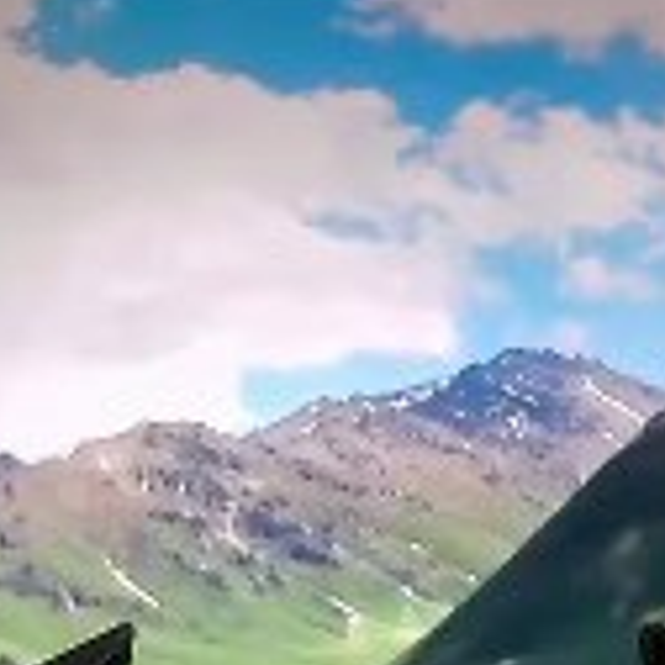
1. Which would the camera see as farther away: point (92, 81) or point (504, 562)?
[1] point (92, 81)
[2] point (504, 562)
1
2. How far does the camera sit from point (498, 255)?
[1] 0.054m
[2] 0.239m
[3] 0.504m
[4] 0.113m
3
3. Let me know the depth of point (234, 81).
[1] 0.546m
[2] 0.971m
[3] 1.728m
1
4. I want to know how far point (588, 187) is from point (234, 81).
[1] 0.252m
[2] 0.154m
2
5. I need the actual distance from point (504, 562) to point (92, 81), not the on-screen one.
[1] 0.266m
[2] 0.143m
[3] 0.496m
1
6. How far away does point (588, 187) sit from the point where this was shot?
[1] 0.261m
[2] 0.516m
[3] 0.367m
2
